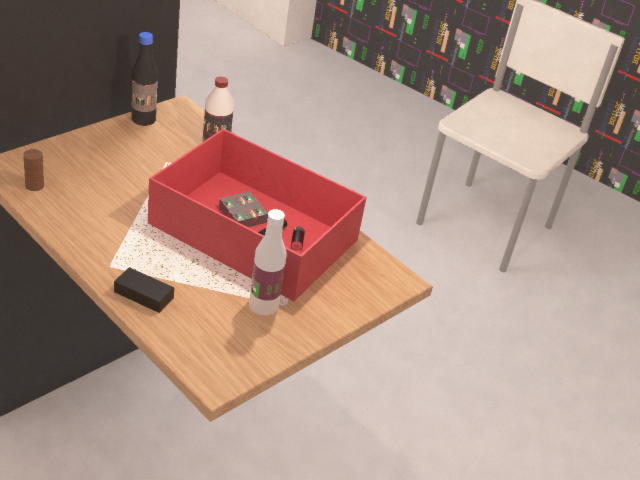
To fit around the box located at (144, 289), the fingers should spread 0.2 ft.
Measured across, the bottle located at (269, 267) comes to 0.2 ft.
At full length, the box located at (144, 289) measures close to 0.4 ft.
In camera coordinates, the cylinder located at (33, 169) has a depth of 6.8 ft.
